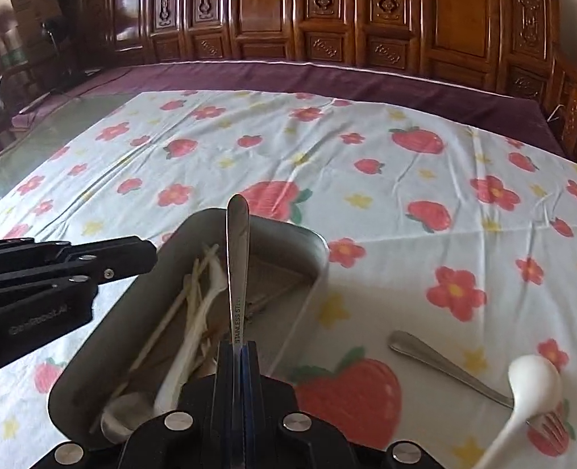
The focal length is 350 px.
Operator: How far does the camera sit from the point at column 140, row 461 (mm)? Just the number.
Robot: 57
Operator: How far off is the point at column 112, row 98 from the point at column 248, row 120 (mm)? Just the number.
Robot: 443
Operator: i need the depth for the point at column 312, row 360
Measure in mm. Just the number.
Robot: 241
